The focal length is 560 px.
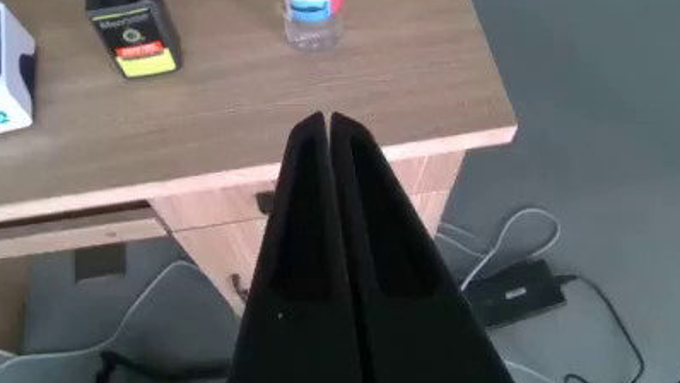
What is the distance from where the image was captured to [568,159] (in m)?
1.36

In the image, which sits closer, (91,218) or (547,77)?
(91,218)

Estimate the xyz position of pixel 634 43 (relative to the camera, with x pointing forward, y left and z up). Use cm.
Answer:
(149.9, -75.7, 38.6)

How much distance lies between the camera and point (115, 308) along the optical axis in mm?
1132

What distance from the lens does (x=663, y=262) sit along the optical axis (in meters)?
1.25

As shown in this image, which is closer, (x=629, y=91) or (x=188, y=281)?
(x=188, y=281)

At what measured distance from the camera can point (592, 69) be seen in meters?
1.47

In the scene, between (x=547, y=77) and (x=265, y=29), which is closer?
(x=265, y=29)

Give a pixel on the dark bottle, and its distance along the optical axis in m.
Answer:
[130, 23], 0.462 m

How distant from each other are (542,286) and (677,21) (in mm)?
880

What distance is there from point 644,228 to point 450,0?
0.94 meters

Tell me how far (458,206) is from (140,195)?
0.92 meters

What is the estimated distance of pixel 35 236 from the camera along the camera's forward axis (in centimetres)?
57.1

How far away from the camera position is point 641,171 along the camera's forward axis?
4.416ft

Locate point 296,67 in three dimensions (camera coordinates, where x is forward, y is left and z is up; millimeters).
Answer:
(538, 45, 122)

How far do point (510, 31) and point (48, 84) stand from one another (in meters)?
1.28

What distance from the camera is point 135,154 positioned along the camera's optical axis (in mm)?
498

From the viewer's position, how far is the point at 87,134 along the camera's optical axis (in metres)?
0.51
